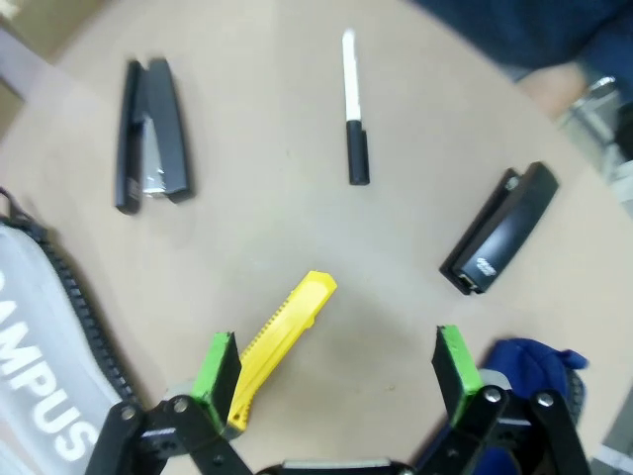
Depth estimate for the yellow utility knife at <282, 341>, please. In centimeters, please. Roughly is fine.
24 cm
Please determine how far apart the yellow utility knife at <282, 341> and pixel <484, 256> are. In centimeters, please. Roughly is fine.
15 cm
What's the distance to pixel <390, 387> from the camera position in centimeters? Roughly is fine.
25 cm
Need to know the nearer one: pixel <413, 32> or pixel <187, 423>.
pixel <187, 423>
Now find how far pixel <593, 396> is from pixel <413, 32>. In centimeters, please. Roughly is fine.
42 cm
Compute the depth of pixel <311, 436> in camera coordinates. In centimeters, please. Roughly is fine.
24 cm
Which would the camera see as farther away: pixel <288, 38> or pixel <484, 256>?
pixel <288, 38>
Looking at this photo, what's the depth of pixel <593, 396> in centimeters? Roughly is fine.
27 cm
